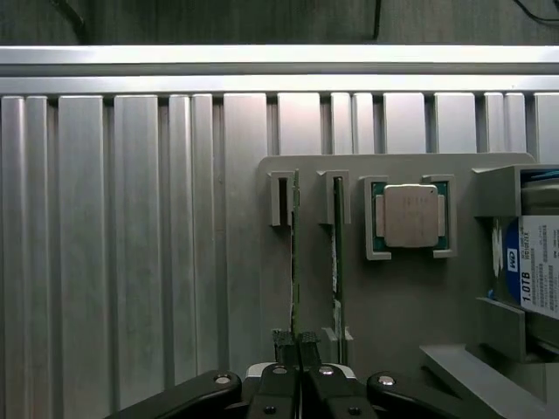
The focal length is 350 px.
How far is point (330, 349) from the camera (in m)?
0.228
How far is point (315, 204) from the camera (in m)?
0.245
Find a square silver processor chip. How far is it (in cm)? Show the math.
Position in the image: (410, 209)
Edge pixels: (411, 184), (411, 247)
Apparent span = 247 − 184 = 63 px
Actual span ≈ 4.3 cm
Distance = focal length × actual span / apparent span = 350 × 4.3 / 63 = 23.9 cm
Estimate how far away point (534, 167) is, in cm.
21.3
